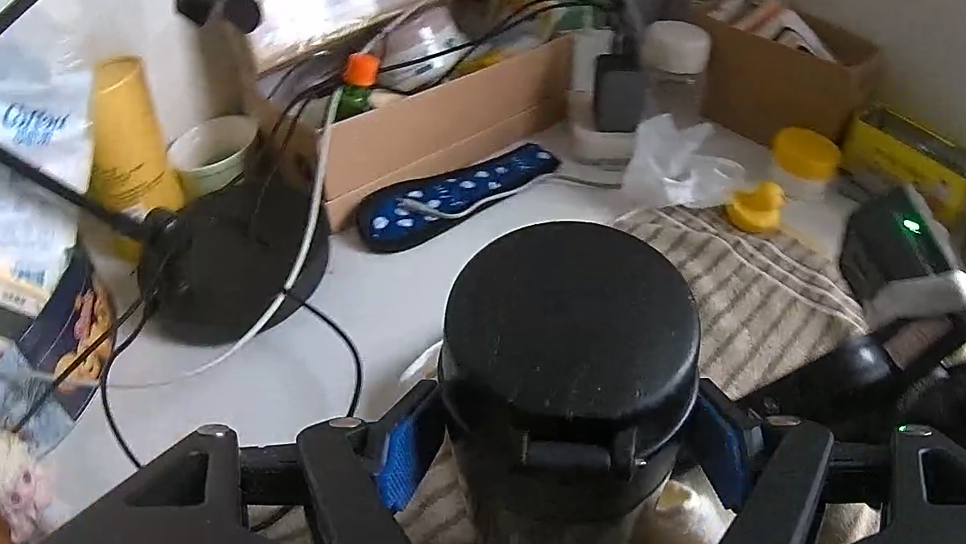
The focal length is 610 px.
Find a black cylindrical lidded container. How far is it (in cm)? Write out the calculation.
Pixel: (567, 321)
Opposite edges: (439, 387), (694, 395)
Span in pixels = √((694 - 439)² + (395 - 387)²) = 255 px
Physical span ≈ 4.9 cm
Distance from the camera = focal length × physical span / span in pixels = 610 × 4.9 / 255 = 11.7 cm
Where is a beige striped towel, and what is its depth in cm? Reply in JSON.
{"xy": [765, 274], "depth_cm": 45.3}
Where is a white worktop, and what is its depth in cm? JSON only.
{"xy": [380, 282], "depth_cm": 42.6}
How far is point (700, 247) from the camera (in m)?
0.47
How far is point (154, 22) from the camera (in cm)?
40.9
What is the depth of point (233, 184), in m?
0.46
